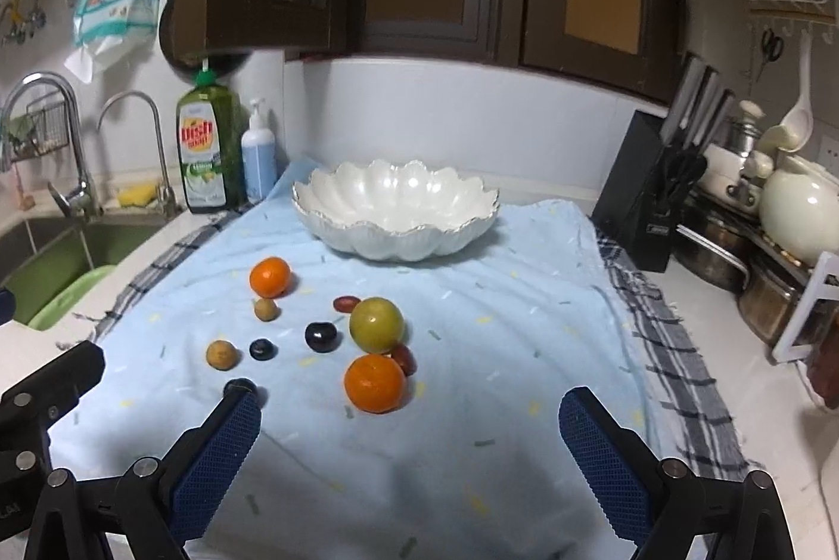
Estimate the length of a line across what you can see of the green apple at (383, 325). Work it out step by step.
True size: about 4.8 cm
Endpoints: (348, 325), (406, 325)
Size in pixels = 406 - 348 = 58 px
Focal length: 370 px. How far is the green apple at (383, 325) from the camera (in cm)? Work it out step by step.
Distance = focal length * true size / size in pixels = 370 * 4.8 / 58 = 30.6 cm
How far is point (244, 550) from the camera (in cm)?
15.6
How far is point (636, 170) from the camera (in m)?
0.441
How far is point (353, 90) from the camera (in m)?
0.555
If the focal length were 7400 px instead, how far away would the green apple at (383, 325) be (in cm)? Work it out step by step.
Distance = focal length * true size / size in pixels = 7400 * 4.8 / 58 = 612.4 cm
